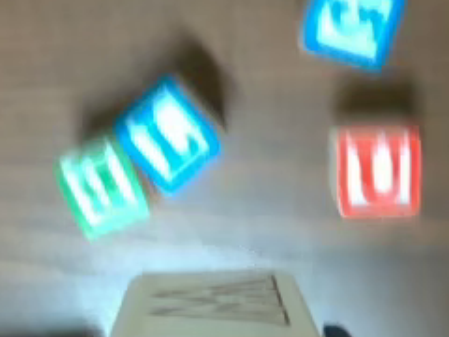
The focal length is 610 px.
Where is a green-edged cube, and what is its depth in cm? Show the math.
Pixel: (100, 178)
Edges: (84, 146), (119, 226)
Size in the image = √((119 − 84)² + (226 − 146)²) = 87 px
Real size ≈ 3.5 cm
Distance = focal length × real size / size in the image = 610 × 3.5 / 87 = 24.5 cm
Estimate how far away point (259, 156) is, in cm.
26.2
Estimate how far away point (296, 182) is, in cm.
26.3
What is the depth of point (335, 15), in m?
0.218
